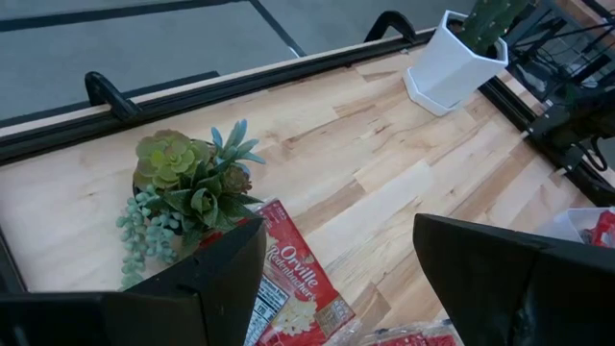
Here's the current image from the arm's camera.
Prompt: Please report the distance between the lens and the bag at (292, 283).
Response: 32.6 cm

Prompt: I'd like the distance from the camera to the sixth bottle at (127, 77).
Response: I'd need a view that shows the sixth bottle, and this one doesn't.

